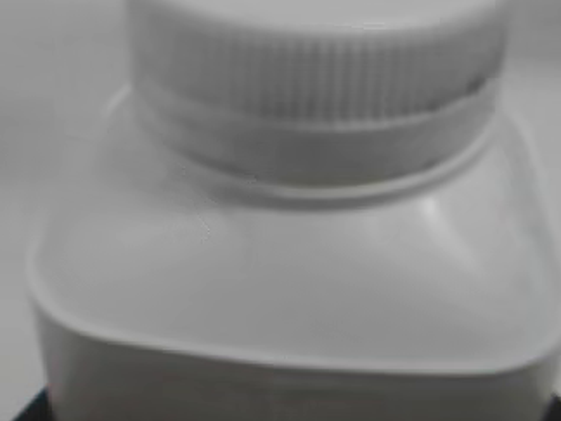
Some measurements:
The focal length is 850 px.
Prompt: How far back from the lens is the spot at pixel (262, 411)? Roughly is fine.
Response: 8 centimetres from the camera.

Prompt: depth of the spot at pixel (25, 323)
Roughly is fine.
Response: Roughly 20 centimetres.

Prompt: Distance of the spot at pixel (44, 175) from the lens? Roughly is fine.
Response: Close to 25 centimetres.

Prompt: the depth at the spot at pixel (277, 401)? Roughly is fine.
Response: I'd say 8 centimetres.

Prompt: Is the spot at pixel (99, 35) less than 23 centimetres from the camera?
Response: Nope.

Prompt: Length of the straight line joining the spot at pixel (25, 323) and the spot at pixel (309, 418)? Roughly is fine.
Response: Straight line: 13 centimetres.

